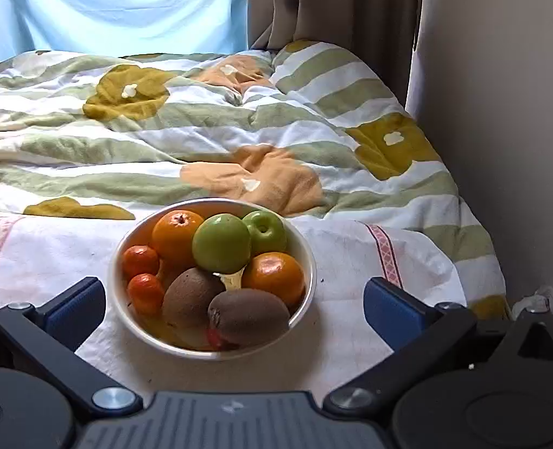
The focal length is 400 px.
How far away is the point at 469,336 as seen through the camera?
0.272ft

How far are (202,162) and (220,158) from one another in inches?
1.83

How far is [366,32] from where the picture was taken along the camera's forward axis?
1305mm

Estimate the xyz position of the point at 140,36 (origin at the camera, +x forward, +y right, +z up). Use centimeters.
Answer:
(140.0, -52.5, 73.9)

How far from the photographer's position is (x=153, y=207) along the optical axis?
2.432 feet

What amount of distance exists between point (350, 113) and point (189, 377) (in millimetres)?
875

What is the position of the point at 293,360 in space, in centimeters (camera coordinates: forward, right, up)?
(35.2, 1.7, -12.3)

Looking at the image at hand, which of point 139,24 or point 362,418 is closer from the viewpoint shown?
point 362,418

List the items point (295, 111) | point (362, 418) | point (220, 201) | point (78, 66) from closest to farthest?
point (362, 418)
point (220, 201)
point (295, 111)
point (78, 66)

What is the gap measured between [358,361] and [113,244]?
29.2cm

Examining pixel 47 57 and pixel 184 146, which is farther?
pixel 47 57

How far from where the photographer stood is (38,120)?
91.6 centimetres

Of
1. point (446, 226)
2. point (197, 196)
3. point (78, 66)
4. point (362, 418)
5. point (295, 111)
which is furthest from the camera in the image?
point (78, 66)

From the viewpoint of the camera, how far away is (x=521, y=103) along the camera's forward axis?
0.811 metres

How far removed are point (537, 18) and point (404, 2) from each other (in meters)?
0.620

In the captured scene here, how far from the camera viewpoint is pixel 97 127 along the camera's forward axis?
0.912 meters

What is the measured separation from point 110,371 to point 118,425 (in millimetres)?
315

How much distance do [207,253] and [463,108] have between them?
1.014m

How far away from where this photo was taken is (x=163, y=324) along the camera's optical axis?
1.174 feet

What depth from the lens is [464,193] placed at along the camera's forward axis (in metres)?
1.115

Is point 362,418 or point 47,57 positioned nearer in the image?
point 362,418

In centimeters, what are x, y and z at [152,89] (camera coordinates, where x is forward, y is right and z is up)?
(96.8, -31.6, 34.7)

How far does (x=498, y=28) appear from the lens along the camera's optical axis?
2.762 feet
